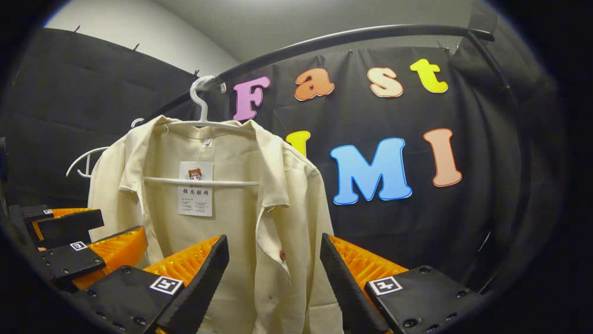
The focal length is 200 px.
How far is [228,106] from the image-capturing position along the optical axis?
1.112 meters

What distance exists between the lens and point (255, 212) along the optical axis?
0.879 feet

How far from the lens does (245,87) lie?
109.4 cm

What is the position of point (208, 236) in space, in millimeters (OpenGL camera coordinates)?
(-125, -118, -242)

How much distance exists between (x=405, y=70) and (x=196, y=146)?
42.39 inches

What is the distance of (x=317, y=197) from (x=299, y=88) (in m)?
0.877

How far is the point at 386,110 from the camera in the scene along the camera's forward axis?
2.610 feet

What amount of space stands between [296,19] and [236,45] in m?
1.014

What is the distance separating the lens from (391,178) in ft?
2.375

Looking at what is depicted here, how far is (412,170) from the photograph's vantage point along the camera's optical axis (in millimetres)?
700

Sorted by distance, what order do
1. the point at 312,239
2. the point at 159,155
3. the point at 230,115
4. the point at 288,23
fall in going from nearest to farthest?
the point at 159,155, the point at 312,239, the point at 230,115, the point at 288,23

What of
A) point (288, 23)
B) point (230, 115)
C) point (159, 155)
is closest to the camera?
point (159, 155)

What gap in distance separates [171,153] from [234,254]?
0.639 ft

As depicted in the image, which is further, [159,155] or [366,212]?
[366,212]

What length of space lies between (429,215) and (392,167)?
29.6 cm

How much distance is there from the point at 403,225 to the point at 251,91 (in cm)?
115.3

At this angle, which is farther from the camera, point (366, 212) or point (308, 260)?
point (366, 212)

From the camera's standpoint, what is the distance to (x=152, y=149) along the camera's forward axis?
21.0cm

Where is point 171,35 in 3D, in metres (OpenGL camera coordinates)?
(-1.436, 1.763, -1.366)

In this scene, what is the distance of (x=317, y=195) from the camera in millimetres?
297

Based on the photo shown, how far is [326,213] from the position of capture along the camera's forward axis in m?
0.305

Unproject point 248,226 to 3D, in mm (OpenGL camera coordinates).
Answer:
(-69, -101, -261)

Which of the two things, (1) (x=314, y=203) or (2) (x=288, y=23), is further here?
(2) (x=288, y=23)
